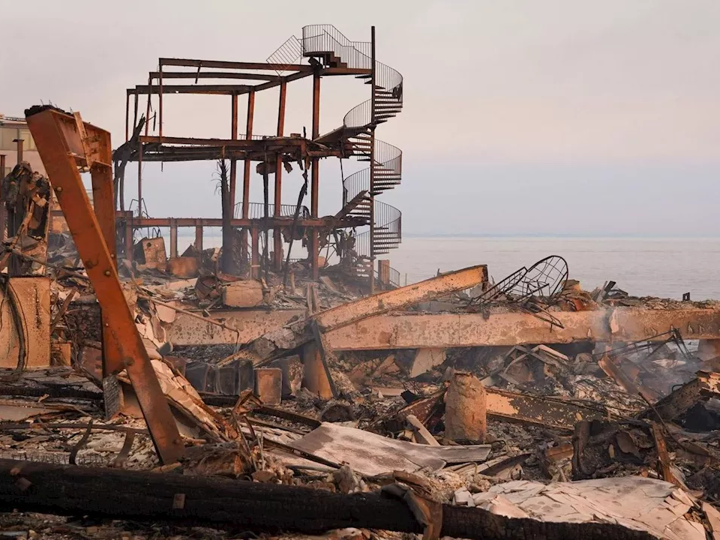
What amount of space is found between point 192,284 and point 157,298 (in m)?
8.15

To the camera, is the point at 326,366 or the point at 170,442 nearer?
the point at 170,442

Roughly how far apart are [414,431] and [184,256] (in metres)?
21.4

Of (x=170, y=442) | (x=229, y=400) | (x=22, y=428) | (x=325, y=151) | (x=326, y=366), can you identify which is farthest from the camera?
(x=325, y=151)

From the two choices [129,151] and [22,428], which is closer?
[22,428]

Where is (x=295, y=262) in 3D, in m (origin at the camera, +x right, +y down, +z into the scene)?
(-2.47, -0.30, 31.78)

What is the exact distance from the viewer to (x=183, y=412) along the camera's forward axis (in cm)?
598

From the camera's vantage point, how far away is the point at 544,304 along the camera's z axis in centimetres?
1730

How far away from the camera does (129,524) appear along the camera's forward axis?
4.54 m

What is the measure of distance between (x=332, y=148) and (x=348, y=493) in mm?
24867

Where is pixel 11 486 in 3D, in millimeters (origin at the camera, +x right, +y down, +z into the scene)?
(-1815, 1128, 4368)

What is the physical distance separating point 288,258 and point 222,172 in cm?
390

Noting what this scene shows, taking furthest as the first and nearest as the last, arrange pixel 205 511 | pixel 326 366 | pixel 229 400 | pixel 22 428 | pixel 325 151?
pixel 325 151 > pixel 326 366 > pixel 229 400 > pixel 22 428 > pixel 205 511

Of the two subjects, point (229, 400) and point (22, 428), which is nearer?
point (22, 428)

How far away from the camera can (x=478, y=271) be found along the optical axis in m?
17.4

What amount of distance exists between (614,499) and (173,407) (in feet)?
11.1

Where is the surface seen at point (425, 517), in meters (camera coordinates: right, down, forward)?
(0.33, 1.23, 4.13)

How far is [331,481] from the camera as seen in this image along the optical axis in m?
5.09

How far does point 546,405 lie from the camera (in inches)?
446

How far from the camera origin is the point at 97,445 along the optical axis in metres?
5.99

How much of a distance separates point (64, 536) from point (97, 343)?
7395 mm

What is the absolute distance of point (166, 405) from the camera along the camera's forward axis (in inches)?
200

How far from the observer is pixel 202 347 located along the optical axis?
63.3 ft
